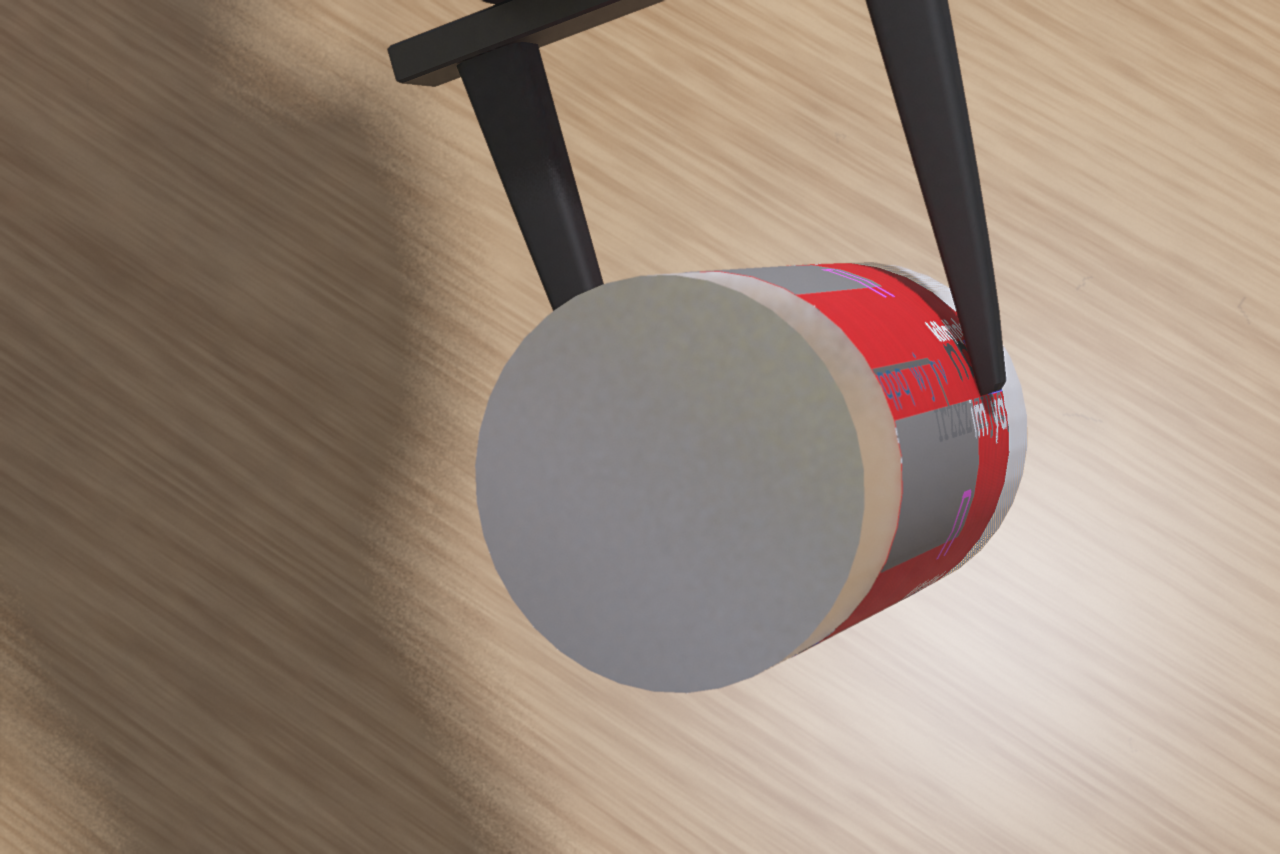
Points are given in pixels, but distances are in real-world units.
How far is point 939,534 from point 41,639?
0.321 meters

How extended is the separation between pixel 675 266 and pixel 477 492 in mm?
319

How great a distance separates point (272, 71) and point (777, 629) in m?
0.389

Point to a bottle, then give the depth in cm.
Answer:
(739, 465), 28.4 cm

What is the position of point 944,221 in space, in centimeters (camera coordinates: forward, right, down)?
(32.8, 4.2, -2.8)

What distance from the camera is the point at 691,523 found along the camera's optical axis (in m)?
0.287

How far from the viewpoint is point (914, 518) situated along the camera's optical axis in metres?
0.300

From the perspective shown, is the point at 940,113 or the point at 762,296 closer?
the point at 762,296

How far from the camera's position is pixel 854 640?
0.572m

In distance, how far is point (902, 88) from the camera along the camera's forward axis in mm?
328

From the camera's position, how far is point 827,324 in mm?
292

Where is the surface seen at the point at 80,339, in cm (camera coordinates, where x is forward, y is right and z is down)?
(60.7, -14.2, -2.2)

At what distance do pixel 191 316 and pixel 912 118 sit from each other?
0.319 metres

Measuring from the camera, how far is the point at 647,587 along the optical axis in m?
0.290

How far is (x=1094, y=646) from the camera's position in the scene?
571mm

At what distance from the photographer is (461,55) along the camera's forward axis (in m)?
0.351

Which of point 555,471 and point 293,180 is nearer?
point 555,471
